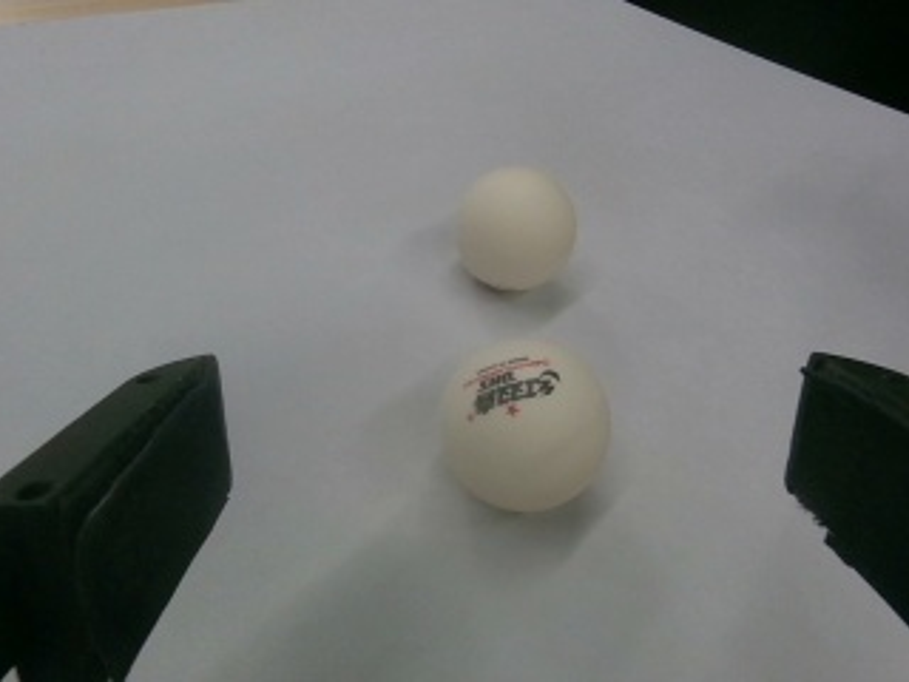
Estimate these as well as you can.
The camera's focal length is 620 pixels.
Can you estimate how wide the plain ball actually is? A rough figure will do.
about 4 cm

